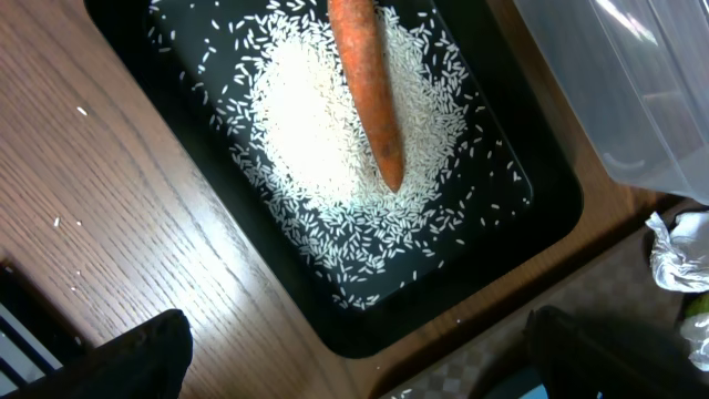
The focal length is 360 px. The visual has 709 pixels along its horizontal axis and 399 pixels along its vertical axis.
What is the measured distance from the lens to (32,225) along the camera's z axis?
0.789 ft

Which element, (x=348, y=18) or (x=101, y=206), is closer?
(x=348, y=18)

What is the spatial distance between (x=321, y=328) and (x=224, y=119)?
151mm

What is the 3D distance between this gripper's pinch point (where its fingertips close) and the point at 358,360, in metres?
0.201

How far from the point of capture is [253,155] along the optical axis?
0.240m

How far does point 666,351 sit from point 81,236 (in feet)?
1.478

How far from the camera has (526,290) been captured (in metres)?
0.272

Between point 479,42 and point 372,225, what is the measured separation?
13.6 cm

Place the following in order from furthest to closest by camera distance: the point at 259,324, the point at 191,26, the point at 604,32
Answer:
the point at 259,324
the point at 191,26
the point at 604,32

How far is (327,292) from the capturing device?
0.259 m

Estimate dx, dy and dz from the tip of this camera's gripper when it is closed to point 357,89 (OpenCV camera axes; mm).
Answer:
(1, -101, 124)

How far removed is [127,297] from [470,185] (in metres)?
0.256

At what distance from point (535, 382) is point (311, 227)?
18.6 centimetres

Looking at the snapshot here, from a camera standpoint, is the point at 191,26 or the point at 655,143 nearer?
the point at 655,143

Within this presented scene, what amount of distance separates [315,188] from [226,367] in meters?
0.153

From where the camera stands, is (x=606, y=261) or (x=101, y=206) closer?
(x=101, y=206)

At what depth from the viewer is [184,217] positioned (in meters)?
0.247

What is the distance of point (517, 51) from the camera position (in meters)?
0.241

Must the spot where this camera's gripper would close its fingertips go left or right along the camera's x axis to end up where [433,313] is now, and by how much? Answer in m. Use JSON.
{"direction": "right", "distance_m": 0.050}

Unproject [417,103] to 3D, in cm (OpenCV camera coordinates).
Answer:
(4.0, -6.5, 24.1)

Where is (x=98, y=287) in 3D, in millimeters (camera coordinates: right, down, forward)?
(-183, 62, 251)

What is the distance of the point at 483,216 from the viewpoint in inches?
10.15

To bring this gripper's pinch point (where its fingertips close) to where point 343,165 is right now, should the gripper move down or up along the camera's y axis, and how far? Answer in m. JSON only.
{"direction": "up", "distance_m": 0.057}

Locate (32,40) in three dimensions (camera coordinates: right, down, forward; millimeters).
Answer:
(-201, -99, 221)

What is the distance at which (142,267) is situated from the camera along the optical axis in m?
0.251

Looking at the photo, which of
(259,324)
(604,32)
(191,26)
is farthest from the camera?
(259,324)

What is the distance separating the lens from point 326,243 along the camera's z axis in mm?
253
